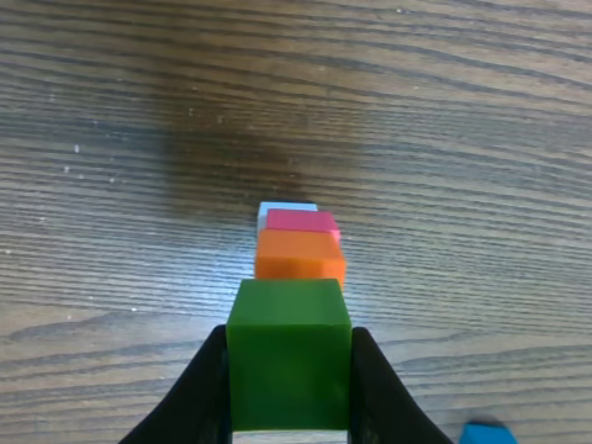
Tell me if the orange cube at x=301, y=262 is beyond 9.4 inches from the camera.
No.
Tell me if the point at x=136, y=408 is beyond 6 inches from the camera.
Yes.
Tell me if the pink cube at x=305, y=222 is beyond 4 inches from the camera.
Yes.
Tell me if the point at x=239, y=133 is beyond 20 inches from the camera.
No.
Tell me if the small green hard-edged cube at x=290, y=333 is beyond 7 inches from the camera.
No.
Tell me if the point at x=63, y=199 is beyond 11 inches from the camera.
No.
